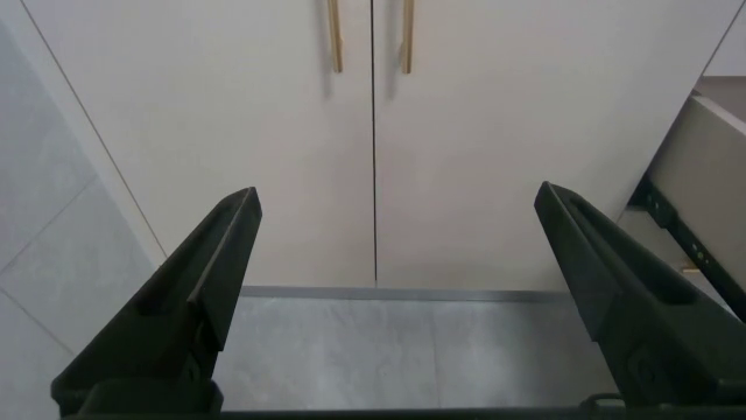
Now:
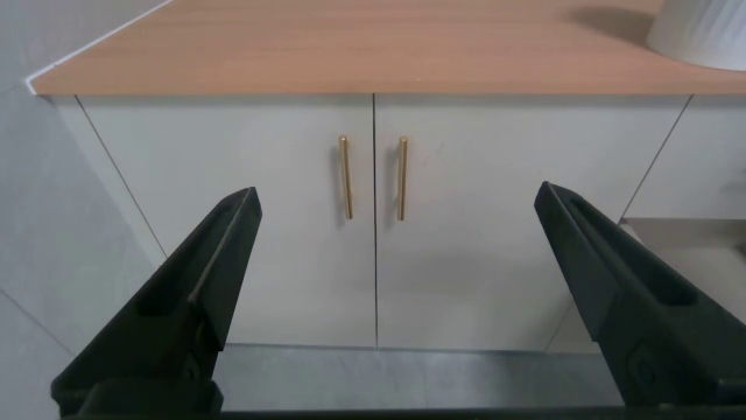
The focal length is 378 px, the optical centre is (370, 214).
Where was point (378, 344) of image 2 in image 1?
[377, 285]
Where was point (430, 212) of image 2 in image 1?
[445, 71]
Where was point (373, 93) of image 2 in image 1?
out of view
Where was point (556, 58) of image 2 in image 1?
out of view
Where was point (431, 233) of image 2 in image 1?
[445, 108]
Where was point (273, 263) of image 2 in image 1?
[243, 157]
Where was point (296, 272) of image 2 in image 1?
[273, 172]
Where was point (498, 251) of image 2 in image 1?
[529, 137]
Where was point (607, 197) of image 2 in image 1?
[678, 46]
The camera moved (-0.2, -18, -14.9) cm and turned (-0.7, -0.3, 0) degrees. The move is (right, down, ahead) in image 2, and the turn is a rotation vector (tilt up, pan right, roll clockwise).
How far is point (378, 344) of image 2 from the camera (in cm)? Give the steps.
Same point in image 1: (377, 285)
Lens distortion: small
Without the rotation = (377, 285) rotated by (0.7, 0.3, 0) degrees = (379, 280)
Shift in y = 280 − 344 = -64 px
Pixels from centre = 280 − 214 = 66 px
Depth = (focal length × move down − pixels from centre × move ahead) / shift = (378 × (-18) − 66 × (-14.9)) / (-64) = (-6804 − (-983.4)) / (-64) = -5820.6 / (-64) = 90.9 cm
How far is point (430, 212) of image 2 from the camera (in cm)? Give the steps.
Same point in image 1: (445, 71)
Lens distortion: small
Without the rotation = (445, 71) rotated by (0.7, 0.3, 0) degrees = (447, 66)
Shift in y = 66 − 212 = -146 px
Pixels from centre = 66 − 214 = -148 px
Depth = (focal length × move down − pixels from centre × move ahead) / shift = (378 × (-18) − (-148) × (-14.9)) / (-146) = (-6804 − 2205.2) / (-146) = -9009.2 / (-146) = 61.7 cm
